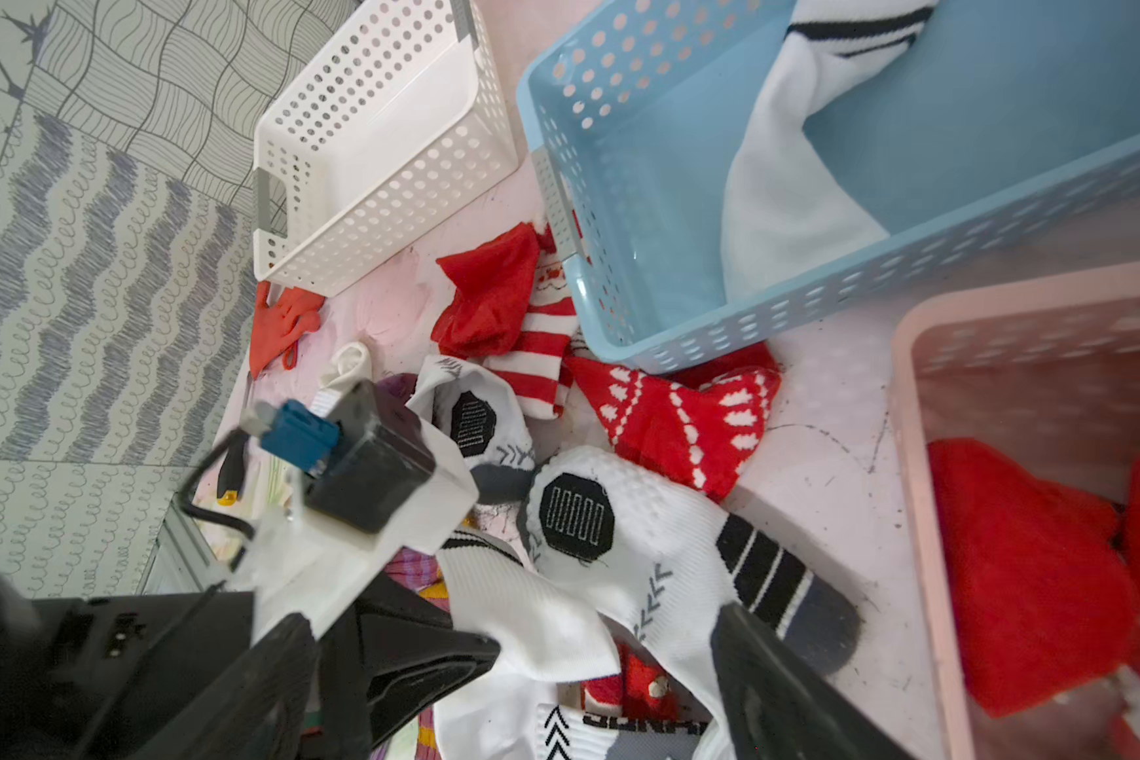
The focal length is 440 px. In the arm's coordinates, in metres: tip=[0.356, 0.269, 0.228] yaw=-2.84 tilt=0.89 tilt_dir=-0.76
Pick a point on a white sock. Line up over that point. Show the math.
White sock: pixel (795, 222)
Going straight down, the gripper lands at: (673, 569)
Gap right in the image: about 0.081 m
Gap up in the image: about 0.172 m
Image right, in the arm's axes = (cos(yaw), sin(yaw)) = (cos(-2.84), sin(-2.84)) = (-0.955, -0.297)
Image up, in the arm's axes = (-sin(yaw), cos(yaw)) = (0.297, -0.955)
Move = gap right * image right + gap up * image up = 0.081 * (-0.955, -0.297) + 0.172 * (0.297, -0.955) = (-0.026, -0.188) m
Goal = tip + move = (0.356, 0.269) + (-0.026, -0.188) = (0.330, 0.081) m
Length of the move = sqrt((-0.026)^2 + (-0.188)^2) = 0.190 m
Lined up before the move (within 0.02 m)? 0.190 >= 0.02, so no
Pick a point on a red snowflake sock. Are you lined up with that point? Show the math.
Red snowflake sock: pixel (685, 432)
Going straight down, the gripper lands at: (673, 569)
Gap right in the image: about 0.011 m
Gap up in the image: about 0.071 m
Image right, in the arm's axes = (cos(yaw), sin(yaw)) = (cos(-2.84), sin(-2.84)) = (-0.955, -0.297)
Image up, in the arm's axes = (-sin(yaw), cos(yaw)) = (0.297, -0.955)
Move = gap right * image right + gap up * image up = 0.011 * (-0.955, -0.297) + 0.071 * (0.297, -0.955) = (0.011, -0.071) m
Goal = tip + move = (0.356, 0.269) + (0.011, -0.071) = (0.367, 0.198) m
Length of the move = sqrt(0.011^2 + (-0.071)^2) = 0.072 m
Lined up (within 0.02 m)? 0.072 >= 0.02, so no
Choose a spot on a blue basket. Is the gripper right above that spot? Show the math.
Blue basket: pixel (987, 140)
Going straight down, the gripper lands at: (673, 569)
Gap right in the image: about 0.167 m
Gap up in the image: about 0.197 m
Image right, in the arm's axes = (cos(yaw), sin(yaw)) = (cos(-2.84), sin(-2.84)) = (-0.955, -0.297)
Image up, in the arm's axes = (-sin(yaw), cos(yaw)) = (0.297, -0.955)
Move = gap right * image right + gap up * image up = 0.167 * (-0.955, -0.297) + 0.197 * (0.297, -0.955) = (-0.101, -0.238) m
Goal = tip + move = (0.356, 0.269) + (-0.101, -0.238) = (0.255, 0.031) m
Length of the move = sqrt((-0.101)^2 + (-0.238)^2) = 0.259 m
Lined up (within 0.02 m)? 0.259 >= 0.02, so no
